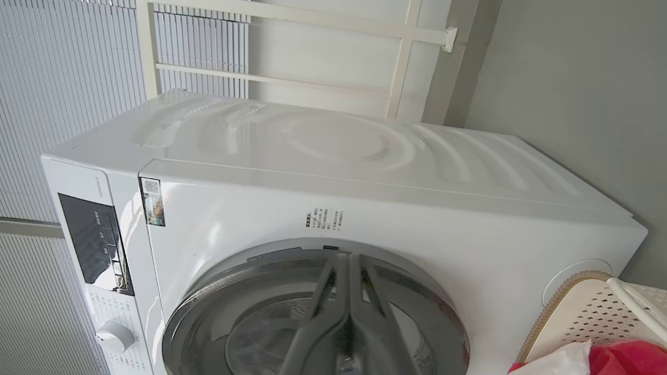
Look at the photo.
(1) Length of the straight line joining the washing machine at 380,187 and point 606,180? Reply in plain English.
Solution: The real-world distance between the washing machine at 380,187 and point 606,180 is approximately 42.1cm.
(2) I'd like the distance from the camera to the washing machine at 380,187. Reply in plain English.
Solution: The estimated depth of the washing machine at 380,187 from the camera is 47.1cm.
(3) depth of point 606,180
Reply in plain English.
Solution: Seen from the camera, point 606,180 lies at a depth of 58.1cm.
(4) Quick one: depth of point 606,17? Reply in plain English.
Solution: From the viewpoint of this photo, point 606,17 is 62.8cm away.
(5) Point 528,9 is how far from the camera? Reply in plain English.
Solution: Point 528,9 has a depth from the camera of 89.3cm.
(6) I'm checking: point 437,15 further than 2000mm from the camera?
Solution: No
